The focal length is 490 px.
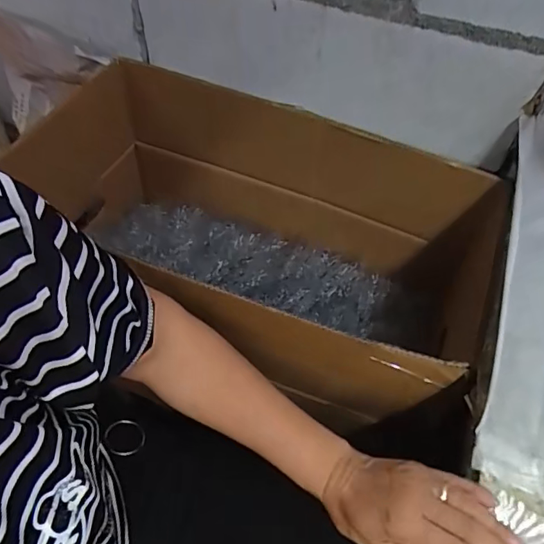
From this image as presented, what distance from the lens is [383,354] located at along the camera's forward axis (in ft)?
1.60

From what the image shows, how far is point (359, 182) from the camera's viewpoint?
76.1cm

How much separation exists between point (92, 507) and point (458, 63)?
70.5 cm

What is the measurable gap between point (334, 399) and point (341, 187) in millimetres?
350

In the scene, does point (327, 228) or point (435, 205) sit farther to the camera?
point (327, 228)

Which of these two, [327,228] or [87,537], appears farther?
[327,228]

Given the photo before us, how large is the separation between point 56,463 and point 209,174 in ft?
2.09

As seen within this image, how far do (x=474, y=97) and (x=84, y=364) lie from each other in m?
0.69

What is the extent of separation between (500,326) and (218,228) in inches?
21.73

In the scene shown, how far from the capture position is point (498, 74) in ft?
2.25

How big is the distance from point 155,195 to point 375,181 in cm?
40.4

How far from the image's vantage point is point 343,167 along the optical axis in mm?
743

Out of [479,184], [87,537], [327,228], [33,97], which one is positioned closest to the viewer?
[87,537]

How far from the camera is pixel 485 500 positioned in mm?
362

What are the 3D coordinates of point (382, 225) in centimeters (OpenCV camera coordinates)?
(18.4, -7.8, 80.9)

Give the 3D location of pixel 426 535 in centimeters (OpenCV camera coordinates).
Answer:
(11.1, 19.0, 34.2)

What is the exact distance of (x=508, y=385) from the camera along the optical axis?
17.19 inches

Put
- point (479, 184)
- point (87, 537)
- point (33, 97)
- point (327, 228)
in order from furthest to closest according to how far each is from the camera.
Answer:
1. point (33, 97)
2. point (327, 228)
3. point (479, 184)
4. point (87, 537)

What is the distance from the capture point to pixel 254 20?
0.71 meters

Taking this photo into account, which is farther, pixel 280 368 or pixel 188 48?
pixel 188 48

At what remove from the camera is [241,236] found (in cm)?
89.3

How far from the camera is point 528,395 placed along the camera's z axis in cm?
42.9

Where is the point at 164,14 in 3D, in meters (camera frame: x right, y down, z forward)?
(-0.178, -0.427, 0.828)
